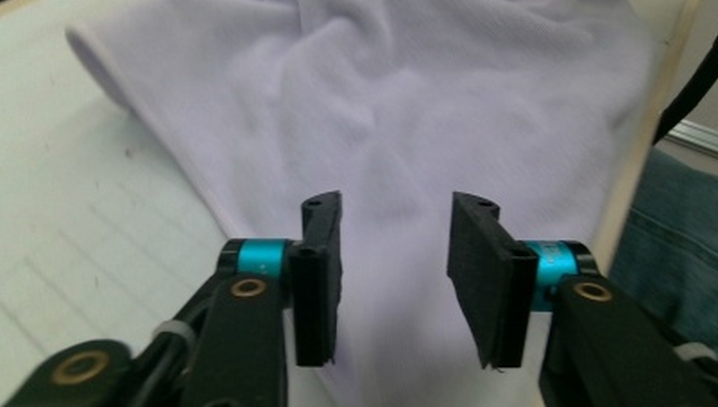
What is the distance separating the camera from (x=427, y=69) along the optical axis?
26.9 cm

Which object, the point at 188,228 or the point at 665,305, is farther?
the point at 665,305

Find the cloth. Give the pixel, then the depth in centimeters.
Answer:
(400, 99), 25.6 centimeters

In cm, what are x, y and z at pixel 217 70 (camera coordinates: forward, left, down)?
(25.5, 9.3, -8.7)

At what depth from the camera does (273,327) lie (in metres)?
0.06

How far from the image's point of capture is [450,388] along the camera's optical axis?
160 millimetres

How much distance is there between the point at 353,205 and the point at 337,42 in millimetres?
124

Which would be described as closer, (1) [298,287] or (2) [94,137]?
(1) [298,287]

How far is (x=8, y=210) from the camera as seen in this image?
8.69 inches

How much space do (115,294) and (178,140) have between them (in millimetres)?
93

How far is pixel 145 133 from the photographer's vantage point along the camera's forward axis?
0.26 meters

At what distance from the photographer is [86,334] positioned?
178mm

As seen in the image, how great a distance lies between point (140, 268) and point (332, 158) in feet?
0.38

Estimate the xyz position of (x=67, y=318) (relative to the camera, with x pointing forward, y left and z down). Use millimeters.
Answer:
(182, 139, 54)

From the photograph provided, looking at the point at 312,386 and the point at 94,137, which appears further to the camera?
the point at 94,137

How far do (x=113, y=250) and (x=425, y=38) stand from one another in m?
0.23

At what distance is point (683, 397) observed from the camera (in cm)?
5.0

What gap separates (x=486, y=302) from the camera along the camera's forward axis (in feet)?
0.28
